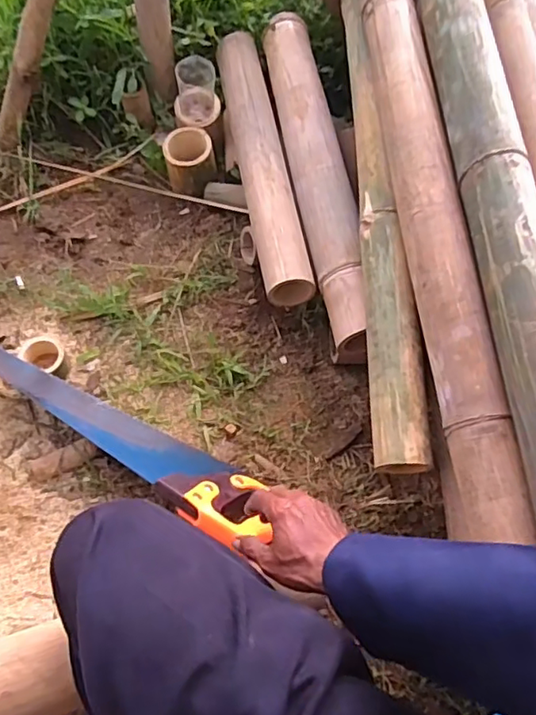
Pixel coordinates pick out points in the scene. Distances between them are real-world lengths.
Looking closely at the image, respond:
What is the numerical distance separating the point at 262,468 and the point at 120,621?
0.365 meters

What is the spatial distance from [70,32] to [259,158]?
1.356ft

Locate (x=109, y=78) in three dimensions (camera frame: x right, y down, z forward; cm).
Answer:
(-27.7, -48.6, 98.7)

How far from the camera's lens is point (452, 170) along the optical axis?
673 mm

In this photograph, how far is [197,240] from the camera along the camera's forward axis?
95.3 centimetres

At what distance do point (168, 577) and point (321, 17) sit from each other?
1023mm

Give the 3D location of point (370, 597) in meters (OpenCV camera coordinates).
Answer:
(0.081, 0.190, 0.449)

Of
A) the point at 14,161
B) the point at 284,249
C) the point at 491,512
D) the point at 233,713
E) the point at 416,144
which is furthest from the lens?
the point at 14,161

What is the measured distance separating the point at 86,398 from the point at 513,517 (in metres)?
0.542

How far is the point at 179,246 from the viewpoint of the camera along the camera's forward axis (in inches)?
37.28

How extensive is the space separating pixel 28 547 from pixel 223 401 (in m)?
0.312

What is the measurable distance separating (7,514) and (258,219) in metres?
0.524

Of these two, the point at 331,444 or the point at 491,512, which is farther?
the point at 331,444

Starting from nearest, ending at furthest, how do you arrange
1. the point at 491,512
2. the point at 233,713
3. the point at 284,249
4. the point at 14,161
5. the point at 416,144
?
1. the point at 233,713
2. the point at 491,512
3. the point at 416,144
4. the point at 284,249
5. the point at 14,161

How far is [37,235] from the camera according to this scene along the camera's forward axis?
36.65 inches

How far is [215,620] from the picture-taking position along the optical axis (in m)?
0.442

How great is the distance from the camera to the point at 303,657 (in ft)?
1.412

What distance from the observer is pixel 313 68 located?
0.926 metres

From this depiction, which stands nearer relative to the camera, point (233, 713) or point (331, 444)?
point (233, 713)

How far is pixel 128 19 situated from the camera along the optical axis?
3.178 ft

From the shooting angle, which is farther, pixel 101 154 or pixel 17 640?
pixel 101 154

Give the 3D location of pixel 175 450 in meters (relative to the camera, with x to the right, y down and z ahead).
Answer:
(-0.124, 0.125, 0.760)

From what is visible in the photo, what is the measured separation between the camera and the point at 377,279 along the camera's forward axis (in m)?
0.696
